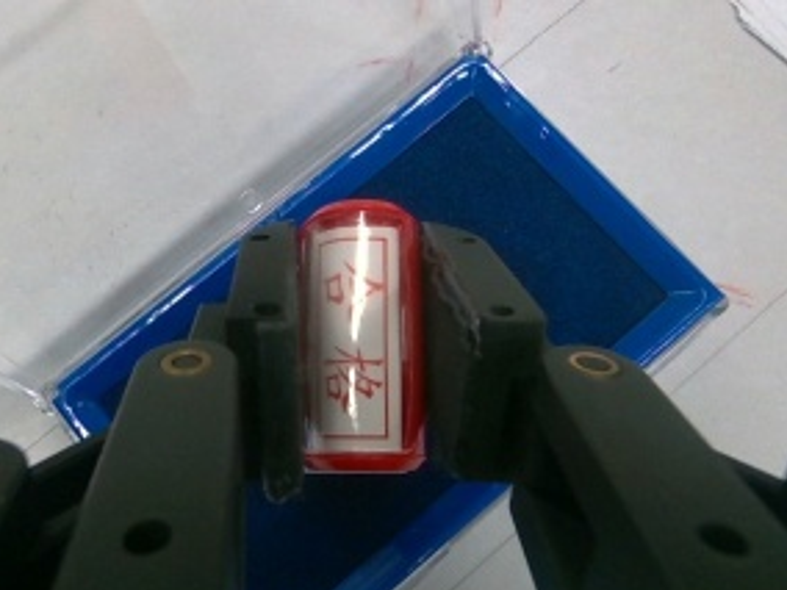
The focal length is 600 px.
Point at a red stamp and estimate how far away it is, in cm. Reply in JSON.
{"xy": [358, 339], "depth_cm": 10.2}
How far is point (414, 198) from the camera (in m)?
0.143
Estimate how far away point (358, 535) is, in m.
0.131
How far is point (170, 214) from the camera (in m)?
0.161
